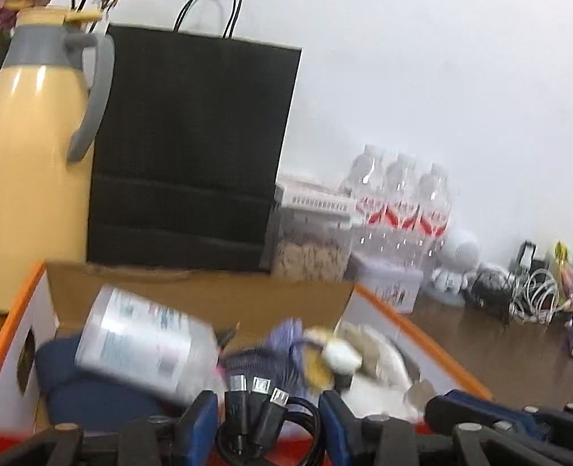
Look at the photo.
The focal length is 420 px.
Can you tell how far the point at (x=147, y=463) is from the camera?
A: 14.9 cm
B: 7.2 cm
B
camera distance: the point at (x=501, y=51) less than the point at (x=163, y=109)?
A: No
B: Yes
A
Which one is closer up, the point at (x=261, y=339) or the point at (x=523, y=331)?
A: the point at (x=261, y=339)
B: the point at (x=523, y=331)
A
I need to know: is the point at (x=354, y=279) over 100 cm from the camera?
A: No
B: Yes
A
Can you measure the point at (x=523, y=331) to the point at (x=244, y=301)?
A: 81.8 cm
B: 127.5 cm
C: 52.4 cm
C
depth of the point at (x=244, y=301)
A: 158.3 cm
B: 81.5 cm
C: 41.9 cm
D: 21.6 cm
C
